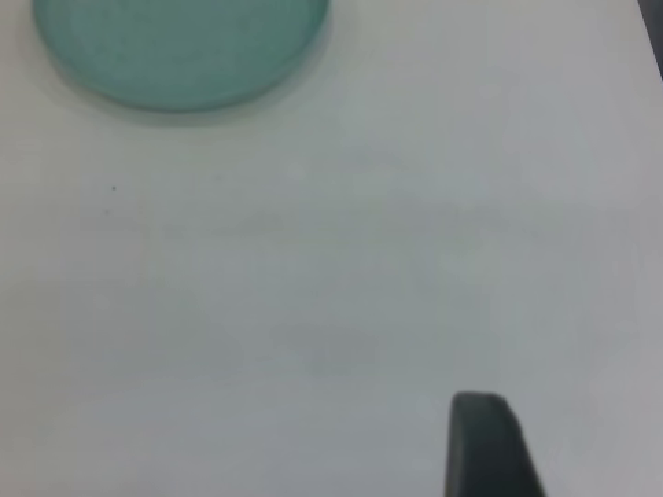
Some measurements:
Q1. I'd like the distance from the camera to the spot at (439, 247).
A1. 51.4 cm

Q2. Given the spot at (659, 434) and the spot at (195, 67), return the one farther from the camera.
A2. the spot at (195, 67)

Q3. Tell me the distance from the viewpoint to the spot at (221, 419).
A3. 45.3 cm

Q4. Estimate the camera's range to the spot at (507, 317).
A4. 49.1 cm

